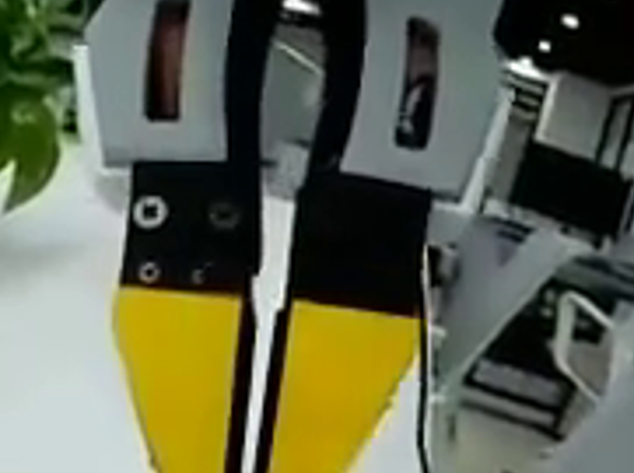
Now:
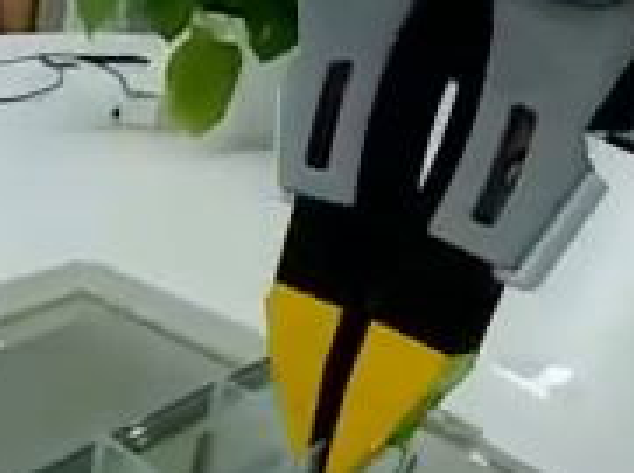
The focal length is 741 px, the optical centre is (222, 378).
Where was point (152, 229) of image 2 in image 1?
out of view
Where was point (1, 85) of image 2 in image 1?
out of view
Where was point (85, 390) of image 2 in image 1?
out of view
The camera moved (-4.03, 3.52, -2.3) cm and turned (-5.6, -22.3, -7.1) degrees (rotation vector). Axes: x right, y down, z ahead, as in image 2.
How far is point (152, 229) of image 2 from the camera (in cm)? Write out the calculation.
Match in image 1: out of view, so can't triangulate
Estimated depth ≈ 47.6 cm
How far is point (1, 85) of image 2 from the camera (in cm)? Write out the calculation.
Match in image 1: out of view, so can't triangulate
Estimated depth ≈ 79.0 cm
